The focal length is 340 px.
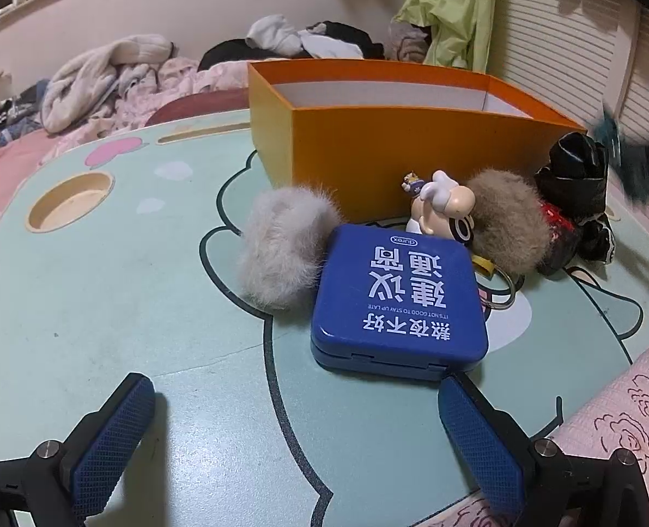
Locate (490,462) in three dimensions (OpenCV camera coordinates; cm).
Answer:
(4.5, 5.1, 6.9)

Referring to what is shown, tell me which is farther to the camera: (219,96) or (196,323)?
(219,96)

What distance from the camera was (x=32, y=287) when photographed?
135 millimetres

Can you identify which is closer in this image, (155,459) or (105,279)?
(155,459)

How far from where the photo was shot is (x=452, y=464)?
9.3 centimetres

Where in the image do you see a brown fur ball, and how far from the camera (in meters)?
(510,220), 0.137 meters

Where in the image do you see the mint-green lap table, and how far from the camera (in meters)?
(106,301), 0.134 meters

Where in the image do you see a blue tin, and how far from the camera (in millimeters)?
(398, 298), 115 millimeters

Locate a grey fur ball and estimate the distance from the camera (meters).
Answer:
(283,245), 0.118 meters

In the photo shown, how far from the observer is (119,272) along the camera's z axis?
148mm

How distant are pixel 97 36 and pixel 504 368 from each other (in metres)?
1.531

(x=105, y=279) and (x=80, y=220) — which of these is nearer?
(x=105, y=279)

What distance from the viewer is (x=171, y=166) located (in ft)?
0.738

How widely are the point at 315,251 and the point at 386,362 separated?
0.157 feet

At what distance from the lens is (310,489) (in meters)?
0.087

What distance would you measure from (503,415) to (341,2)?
1510 mm

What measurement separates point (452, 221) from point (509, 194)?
3.6 centimetres

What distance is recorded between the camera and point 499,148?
0.170m

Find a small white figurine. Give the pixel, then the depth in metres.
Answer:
(442, 204), 0.139 metres

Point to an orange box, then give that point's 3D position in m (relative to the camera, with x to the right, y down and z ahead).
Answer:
[407, 149], at (0.041, -0.056, 0.154)

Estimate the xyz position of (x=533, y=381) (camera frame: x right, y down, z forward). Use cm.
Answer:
(9.0, 4.8, 11.7)

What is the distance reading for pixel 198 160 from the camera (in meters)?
0.231

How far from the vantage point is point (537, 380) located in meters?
0.117
